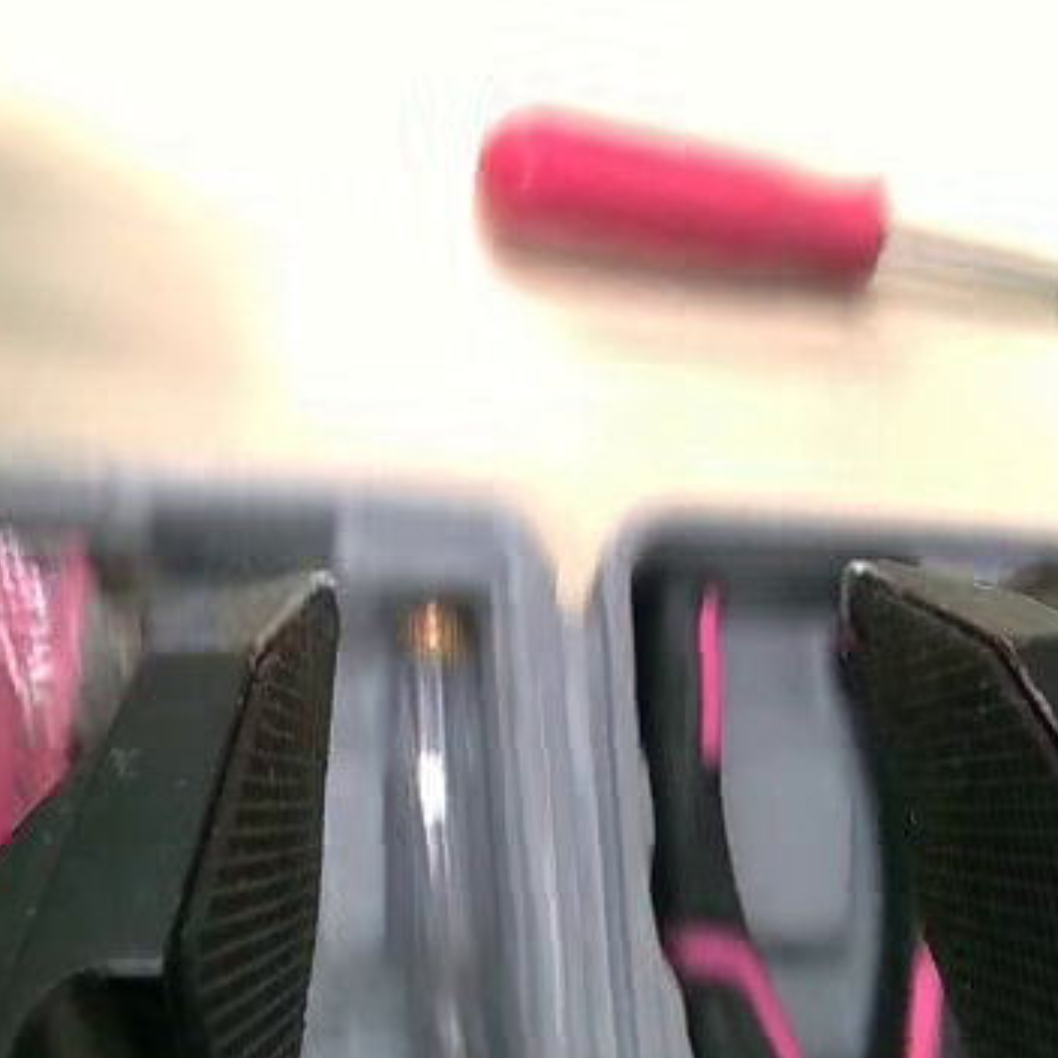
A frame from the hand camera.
Q: In photo terms, if a rope tied to the pink bit strip is pulled leftwards, does the pink bit strip move away from the centre or toward the centre?
A: Toward the centre
Q: Should a rope on the pink bit strip be pulled rightwards to centre it in the frame?
A: No
